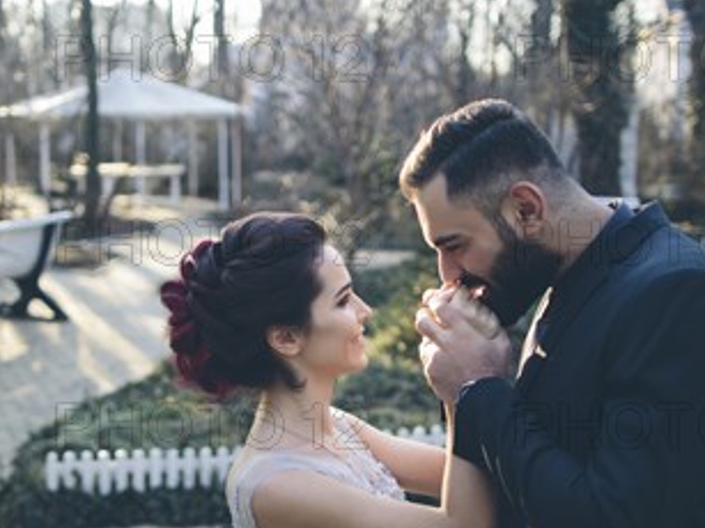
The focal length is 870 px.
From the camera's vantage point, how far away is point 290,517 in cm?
207

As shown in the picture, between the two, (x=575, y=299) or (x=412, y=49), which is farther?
(x=412, y=49)

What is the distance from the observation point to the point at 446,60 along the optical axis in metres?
13.6

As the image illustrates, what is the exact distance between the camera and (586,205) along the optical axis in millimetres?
2032

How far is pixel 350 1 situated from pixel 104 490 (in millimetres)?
8935

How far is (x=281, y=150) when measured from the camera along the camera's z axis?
2706cm

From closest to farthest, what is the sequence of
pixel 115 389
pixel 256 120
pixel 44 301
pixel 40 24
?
pixel 115 389, pixel 44 301, pixel 40 24, pixel 256 120

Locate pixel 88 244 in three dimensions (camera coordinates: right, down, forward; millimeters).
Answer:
(-5465, -407, 17611)

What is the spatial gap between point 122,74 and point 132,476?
1645 centimetres

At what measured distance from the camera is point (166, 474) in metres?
5.72

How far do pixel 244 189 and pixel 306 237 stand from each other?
2177cm

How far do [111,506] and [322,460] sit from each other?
149 inches

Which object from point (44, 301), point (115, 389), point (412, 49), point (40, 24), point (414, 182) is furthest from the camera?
point (40, 24)

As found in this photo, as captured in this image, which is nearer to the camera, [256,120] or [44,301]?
[44,301]

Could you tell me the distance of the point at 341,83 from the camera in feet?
38.8

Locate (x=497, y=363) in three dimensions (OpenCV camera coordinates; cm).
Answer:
(29, 21, 181)

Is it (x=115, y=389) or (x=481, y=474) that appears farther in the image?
(x=115, y=389)

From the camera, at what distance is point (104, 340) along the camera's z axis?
1016 cm

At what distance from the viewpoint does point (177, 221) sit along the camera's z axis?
760 inches

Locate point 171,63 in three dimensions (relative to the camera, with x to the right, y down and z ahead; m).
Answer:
(-5.23, -5.76, 24.89)

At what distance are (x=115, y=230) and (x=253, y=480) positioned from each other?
17591 millimetres

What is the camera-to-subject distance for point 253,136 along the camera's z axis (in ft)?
86.4

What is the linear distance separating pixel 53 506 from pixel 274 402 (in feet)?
12.2
